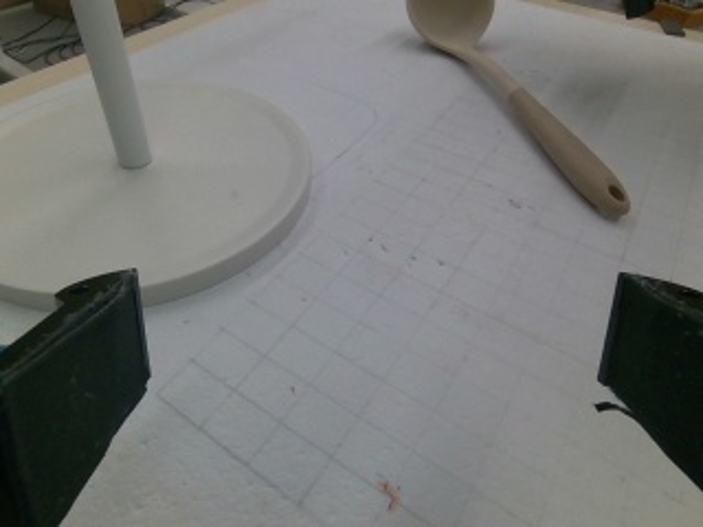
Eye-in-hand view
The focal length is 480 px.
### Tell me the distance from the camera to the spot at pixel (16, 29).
About 79.4 inches.

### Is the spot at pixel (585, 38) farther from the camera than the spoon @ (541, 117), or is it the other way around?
The spot at pixel (585, 38).

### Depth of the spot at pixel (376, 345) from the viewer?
About 8.4 inches.

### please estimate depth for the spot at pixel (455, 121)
About 14.6 inches.

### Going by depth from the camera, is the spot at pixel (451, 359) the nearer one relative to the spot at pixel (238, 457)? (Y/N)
N.

